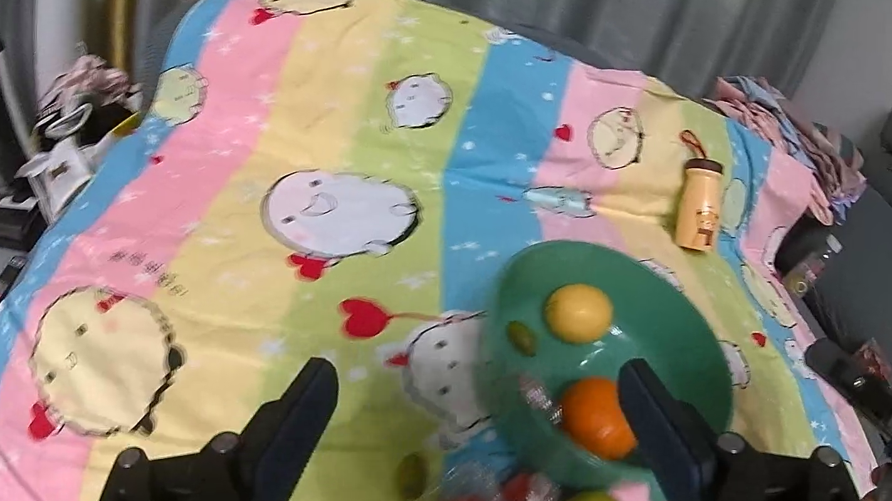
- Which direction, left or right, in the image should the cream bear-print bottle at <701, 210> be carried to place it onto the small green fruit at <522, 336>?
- Left
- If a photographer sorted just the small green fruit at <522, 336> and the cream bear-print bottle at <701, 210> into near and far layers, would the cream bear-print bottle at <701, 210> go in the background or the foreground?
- The background
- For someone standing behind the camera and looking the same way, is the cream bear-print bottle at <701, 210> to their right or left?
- Right
